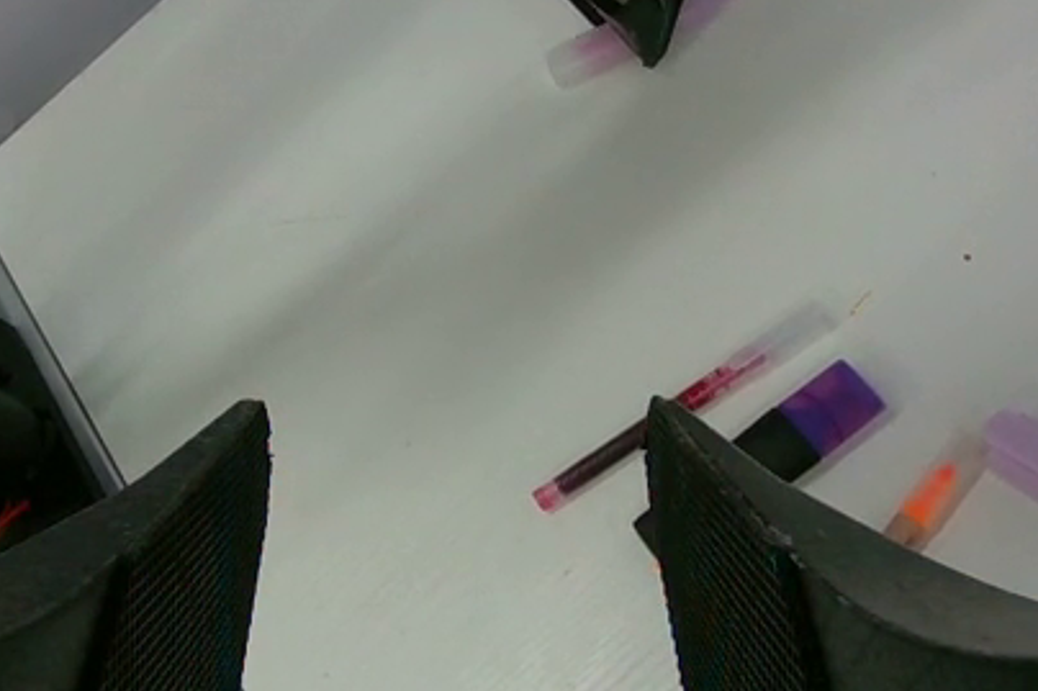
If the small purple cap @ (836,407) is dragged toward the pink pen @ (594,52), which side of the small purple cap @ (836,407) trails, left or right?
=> right
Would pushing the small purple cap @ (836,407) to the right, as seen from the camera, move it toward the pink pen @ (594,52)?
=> no
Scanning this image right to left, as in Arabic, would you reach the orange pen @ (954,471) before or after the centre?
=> before
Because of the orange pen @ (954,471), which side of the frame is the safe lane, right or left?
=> left
